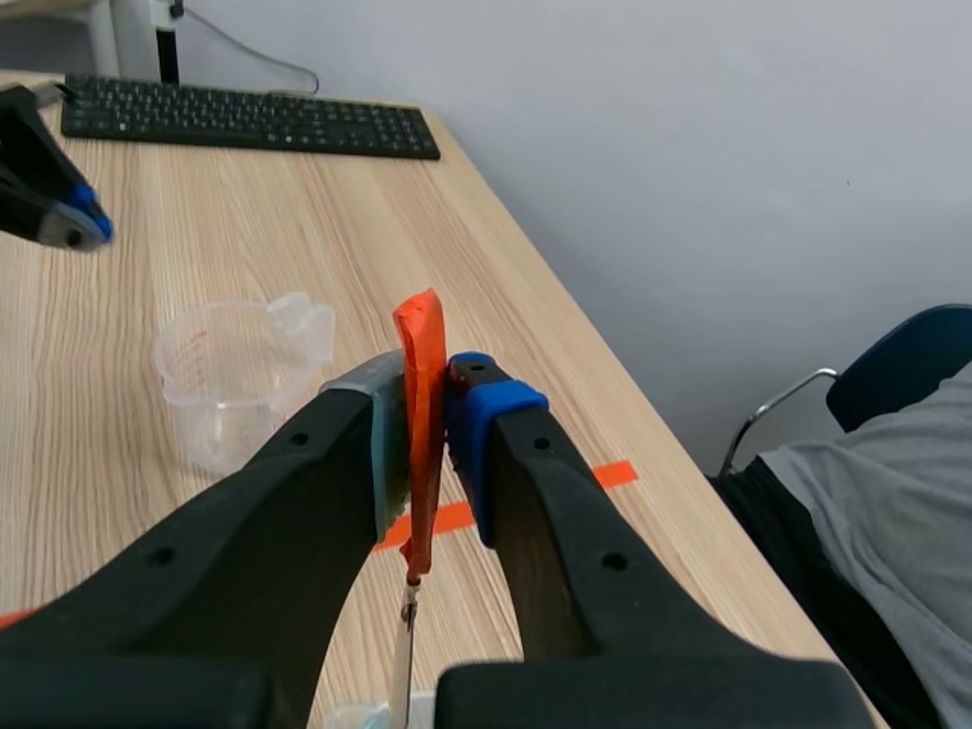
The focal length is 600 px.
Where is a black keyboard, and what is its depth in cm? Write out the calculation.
Pixel: (123, 110)
Edges: (65, 105), (428, 131)
Apparent size = sqrt((428 - 65)**2 + (131 - 105)**2) = 364 px
Actual size ~ 41.0 cm
Distance = focal length * actual size / apparent size = 600 * 41.0 / 364 = 67.6 cm
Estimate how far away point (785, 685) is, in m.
0.043
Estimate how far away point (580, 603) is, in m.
0.061
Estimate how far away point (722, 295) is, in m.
0.920
